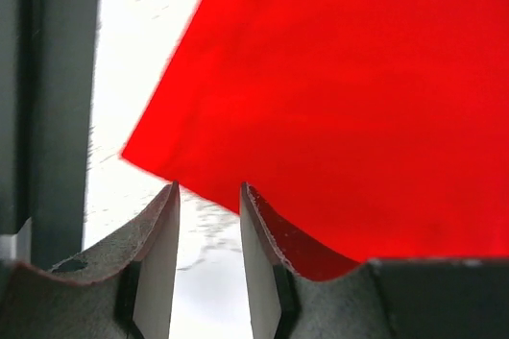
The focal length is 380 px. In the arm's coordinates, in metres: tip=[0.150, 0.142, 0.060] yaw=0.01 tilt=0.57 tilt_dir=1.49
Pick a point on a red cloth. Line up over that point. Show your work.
Red cloth: at (344, 74)
Going straight down, the gripper lands at: (203, 159)
Gap right in the picture ≈ 0.068 m
Gap up in the picture ≈ 0.044 m
Picture right, in the arm's axes = (cos(yaw), sin(yaw)) = (cos(0.01), sin(0.01)) = (1.000, 0.010)
Picture up, in the arm's axes = (-sin(yaw), cos(yaw)) = (-0.010, 1.000)
Move = gap right · picture right + gap up · picture up = 0.068 · (1.000, 0.010) + 0.044 · (-0.010, 1.000) = (0.068, 0.045) m
Target = tip + move = (0.150, 0.142) + (0.068, 0.045) = (0.218, 0.187) m
Distance to move = √(0.068² + 0.045²) = 0.082 m
Lined up before moving (within 0.02 m)? 0.082 ≥ 0.02, so no
